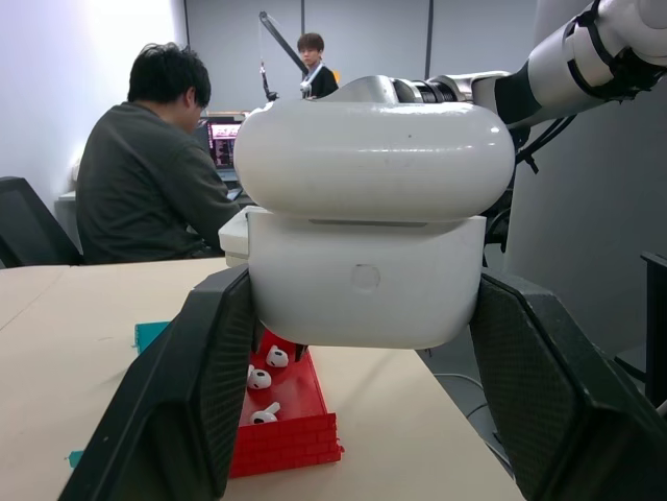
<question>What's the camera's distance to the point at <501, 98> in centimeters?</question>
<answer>~35.4 cm</answer>
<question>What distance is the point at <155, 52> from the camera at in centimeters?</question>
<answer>~98.3 cm</answer>
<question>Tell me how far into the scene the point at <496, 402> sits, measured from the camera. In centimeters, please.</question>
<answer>~8.0 cm</answer>
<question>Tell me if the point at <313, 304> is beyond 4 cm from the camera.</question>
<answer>yes</answer>
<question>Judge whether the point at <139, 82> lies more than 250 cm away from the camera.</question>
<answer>no</answer>
